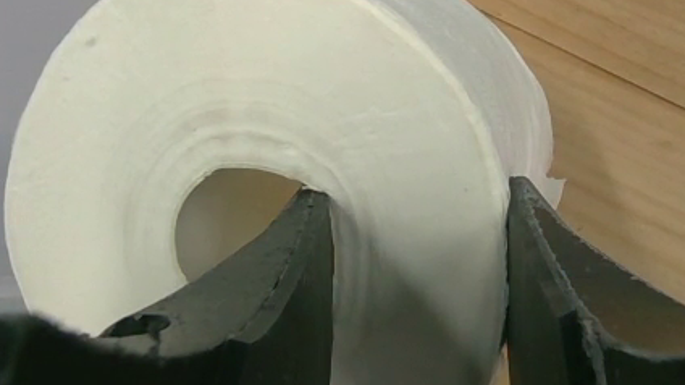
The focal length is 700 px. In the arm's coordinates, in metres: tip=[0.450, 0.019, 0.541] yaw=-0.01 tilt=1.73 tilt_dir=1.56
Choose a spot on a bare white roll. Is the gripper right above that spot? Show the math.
Bare white roll: at (310, 68)
Spot straight below the gripper: (424, 191)
Gap right in the image ≈ -0.020 m
Gap up in the image ≈ -0.001 m
Image right, in the arm's axes = (cos(yaw), sin(yaw)) = (cos(-0.01), sin(-0.01)) = (1.000, -0.010)
Image up, in the arm's axes = (-sin(yaw), cos(yaw)) = (0.010, 1.000)
Move = gap right · image right + gap up · image up = -0.020 · (1.000, -0.010) + (-0.001) · (0.010, 1.000) = (-0.020, -0.001) m
Target = tip + move = (0.450, 0.019) + (-0.020, -0.001) = (0.430, 0.018) m
Distance to move = √((-0.020)² + (-0.001)²) = 0.02002 m
Lined up (within 0.02 m)? 0.02002 ≥ 0.02, so no
